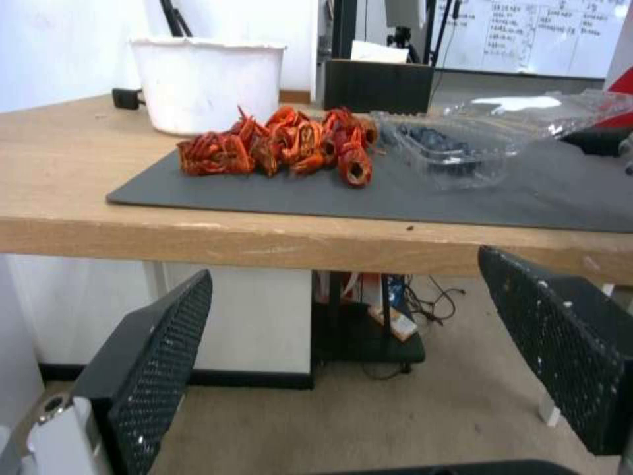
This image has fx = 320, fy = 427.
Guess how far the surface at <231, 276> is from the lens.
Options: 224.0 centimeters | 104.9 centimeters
104.9 centimeters
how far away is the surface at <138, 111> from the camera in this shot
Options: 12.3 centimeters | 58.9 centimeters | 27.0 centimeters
58.9 centimeters
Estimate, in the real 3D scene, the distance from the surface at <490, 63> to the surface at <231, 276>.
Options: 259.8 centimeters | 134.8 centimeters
259.8 centimeters
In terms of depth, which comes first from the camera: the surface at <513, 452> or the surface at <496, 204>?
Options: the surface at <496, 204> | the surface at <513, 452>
the surface at <496, 204>
